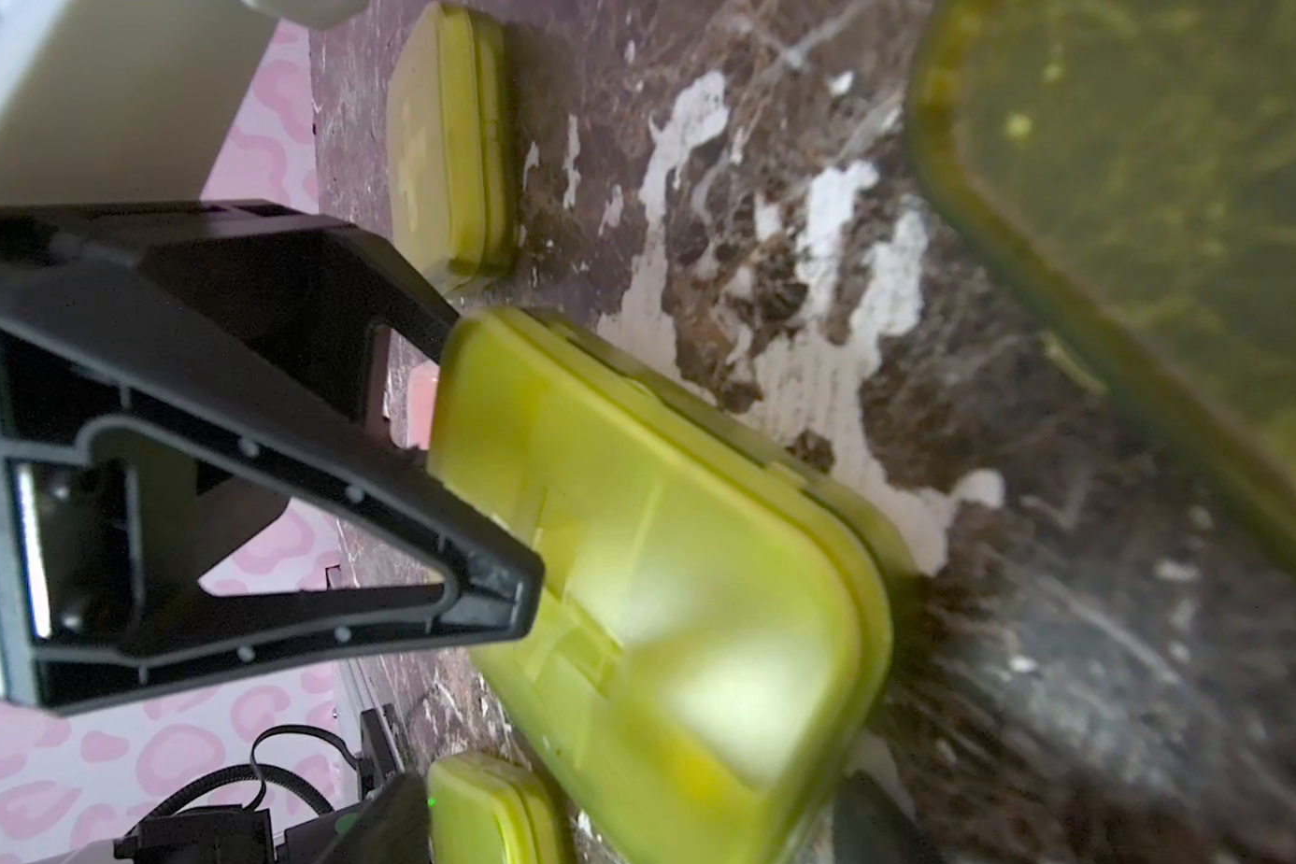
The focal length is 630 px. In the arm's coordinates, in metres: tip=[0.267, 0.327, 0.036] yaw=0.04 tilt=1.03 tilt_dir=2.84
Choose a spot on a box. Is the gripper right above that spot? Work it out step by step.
Box: pixel (668, 587)
Spot straight below the gripper: (671, 788)
Error right in the image ≈ -0.002 m
Error up in the image ≈ 0.030 m
Image right, in the arm's axes = (cos(yaw), sin(yaw)) = (cos(0.04), sin(0.04)) = (0.999, 0.040)
Image up, in the arm's axes = (-sin(yaw), cos(yaw)) = (-0.040, 0.999)
Move = error right × image right + error up × image up = -0.002 × (0.999, 0.040) + 0.030 × (-0.040, 0.999) = (-0.003, 0.030) m
Goal = tip + move = (0.267, 0.327) + (-0.003, 0.030) = (0.264, 0.357) m
Distance to move = √((-0.003)² + 0.030²) = 0.030 m
Lined up (within 0.02 m)? 0.030 ≥ 0.02, so no
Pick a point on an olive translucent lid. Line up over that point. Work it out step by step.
Olive translucent lid: pixel (1288, 228)
Spot straight below the gripper: (671, 788)
Error right in the image ≈ 0.055 m
Error up in the image ≈ 0.075 m
Image right, in the arm's axes = (cos(yaw), sin(yaw)) = (cos(0.04), sin(0.04)) = (0.999, 0.040)
Image up, in the arm's axes = (-sin(yaw), cos(yaw)) = (-0.040, 0.999)
Move = error right × image right + error up × image up = 0.055 × (0.999, 0.040) + 0.075 × (-0.040, 0.999) = (0.052, 0.077) m
Goal = tip + move = (0.267, 0.327) + (0.052, 0.077) = (0.319, 0.404) m
Distance to move = √(0.052² + 0.077²) = 0.093 m
Lined up already (within 0.02 m)? 0.093 ≥ 0.02, so no
